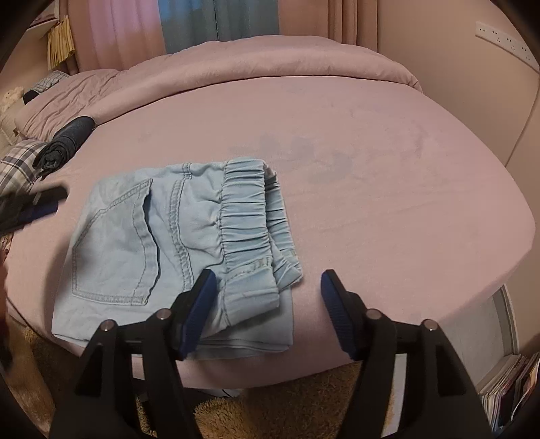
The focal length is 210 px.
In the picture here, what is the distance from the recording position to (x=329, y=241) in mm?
169

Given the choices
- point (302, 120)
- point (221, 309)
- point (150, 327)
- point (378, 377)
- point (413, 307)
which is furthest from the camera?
point (302, 120)

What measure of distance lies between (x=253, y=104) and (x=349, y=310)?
0.406 meters

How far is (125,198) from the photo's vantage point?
162mm

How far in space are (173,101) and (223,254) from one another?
21.56 inches

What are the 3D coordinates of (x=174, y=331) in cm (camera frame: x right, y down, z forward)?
(-3.8, 4.2, 6.6)

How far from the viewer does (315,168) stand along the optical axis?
0.749 ft

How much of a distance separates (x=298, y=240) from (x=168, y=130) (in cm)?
33.9

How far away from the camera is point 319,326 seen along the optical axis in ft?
0.424

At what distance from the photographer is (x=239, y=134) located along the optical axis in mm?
291

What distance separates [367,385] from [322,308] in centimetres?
9.8

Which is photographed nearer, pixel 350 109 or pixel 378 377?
pixel 378 377

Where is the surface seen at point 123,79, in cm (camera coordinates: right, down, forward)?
(-79.1, -76.3, 69.6)

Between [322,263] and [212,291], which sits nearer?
[212,291]

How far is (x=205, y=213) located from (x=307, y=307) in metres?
0.098

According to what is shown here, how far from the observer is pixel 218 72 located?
1.598 feet

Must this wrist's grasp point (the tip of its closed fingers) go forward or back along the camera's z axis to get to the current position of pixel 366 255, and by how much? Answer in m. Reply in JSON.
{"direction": "forward", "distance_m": 0.029}

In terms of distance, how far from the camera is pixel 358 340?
64 mm

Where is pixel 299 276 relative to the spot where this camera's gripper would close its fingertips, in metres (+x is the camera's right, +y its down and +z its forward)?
(0.018, 0.001, 0.013)

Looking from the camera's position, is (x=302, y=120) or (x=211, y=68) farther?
(x=211, y=68)

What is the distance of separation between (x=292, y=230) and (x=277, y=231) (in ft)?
0.083

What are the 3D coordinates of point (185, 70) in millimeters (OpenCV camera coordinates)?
(-270, -475, 479)

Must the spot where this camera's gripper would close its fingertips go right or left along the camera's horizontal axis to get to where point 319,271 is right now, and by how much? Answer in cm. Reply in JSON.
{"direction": "right", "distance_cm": 3.6}

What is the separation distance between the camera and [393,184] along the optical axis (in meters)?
0.205

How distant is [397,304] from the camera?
0.130 meters

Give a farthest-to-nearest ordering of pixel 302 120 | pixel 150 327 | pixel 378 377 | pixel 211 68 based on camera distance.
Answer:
pixel 211 68 > pixel 302 120 > pixel 150 327 > pixel 378 377

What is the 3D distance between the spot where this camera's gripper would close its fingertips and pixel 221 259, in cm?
3.5
